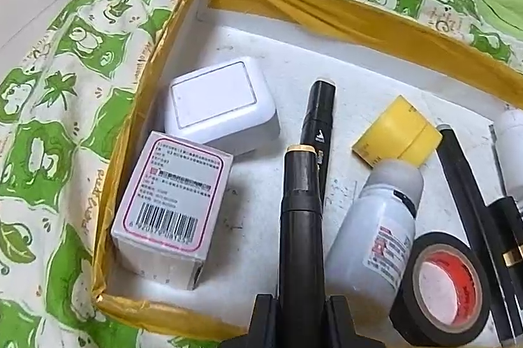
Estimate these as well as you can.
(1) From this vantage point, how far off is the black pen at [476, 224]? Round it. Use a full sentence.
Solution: Measured from the camera, the black pen at [476, 224] is 22 cm away.
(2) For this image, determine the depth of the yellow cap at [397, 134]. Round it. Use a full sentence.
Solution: The yellow cap at [397, 134] is at a depth of 19 cm.
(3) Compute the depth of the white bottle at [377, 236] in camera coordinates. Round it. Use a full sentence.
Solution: The camera is separated from the white bottle at [377, 236] by 16 cm.
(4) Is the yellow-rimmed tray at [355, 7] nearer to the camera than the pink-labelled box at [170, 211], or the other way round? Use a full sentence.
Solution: Comparing the pink-labelled box at [170, 211] with the yellow-rimmed tray at [355, 7], the nearer to the camera is the pink-labelled box.
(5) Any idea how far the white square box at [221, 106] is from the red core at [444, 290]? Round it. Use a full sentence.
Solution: The white square box at [221, 106] and the red core at [444, 290] sit about 15 cm from each other.
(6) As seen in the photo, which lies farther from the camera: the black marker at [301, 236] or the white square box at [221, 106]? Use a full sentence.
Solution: When the black marker at [301, 236] and the white square box at [221, 106] are compared by camera distance, the farther is the white square box.
